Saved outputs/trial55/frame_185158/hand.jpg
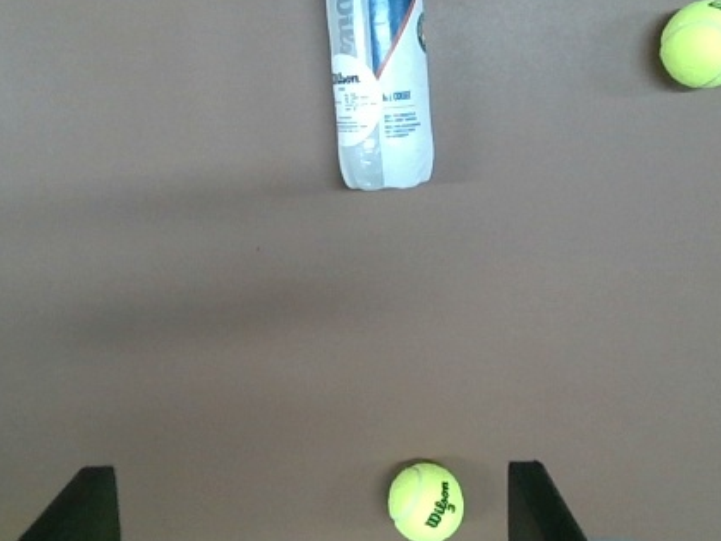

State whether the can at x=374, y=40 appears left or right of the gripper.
Right.
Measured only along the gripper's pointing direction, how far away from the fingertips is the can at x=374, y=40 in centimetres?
31.8 cm more.
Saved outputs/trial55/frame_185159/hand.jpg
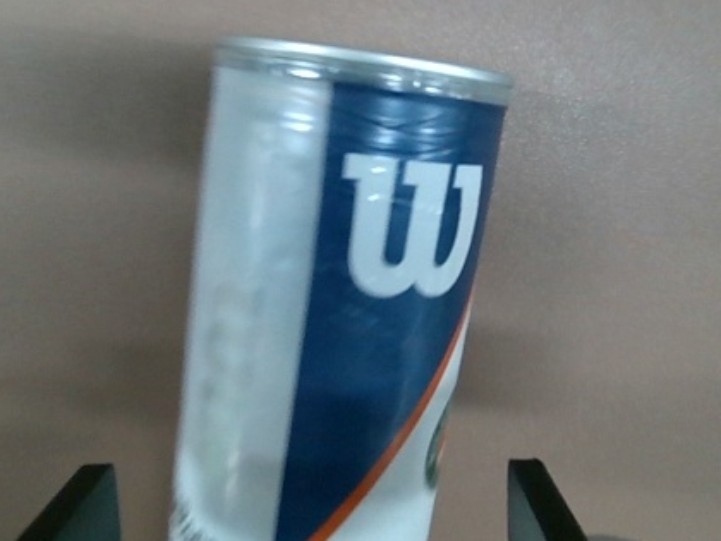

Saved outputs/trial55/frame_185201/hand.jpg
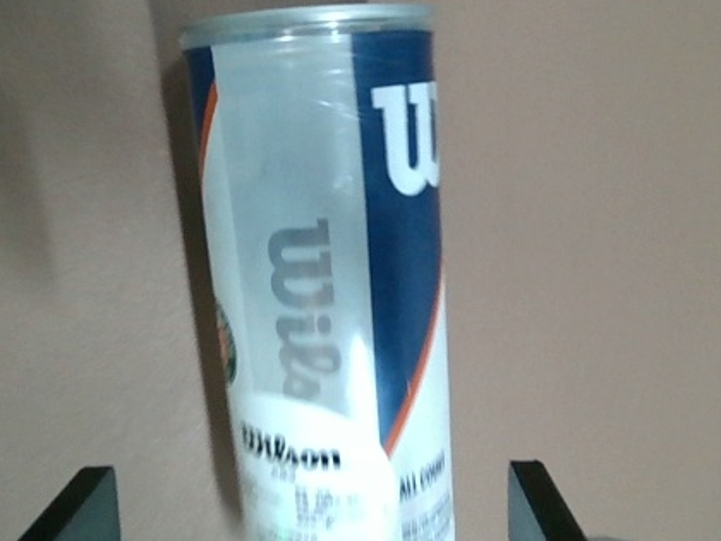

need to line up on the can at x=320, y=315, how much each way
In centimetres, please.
That's 0.1 cm right and 3.7 cm up.
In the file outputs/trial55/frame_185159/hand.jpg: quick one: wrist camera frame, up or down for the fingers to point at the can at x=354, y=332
Head up to aim at the can at x=354, y=332.
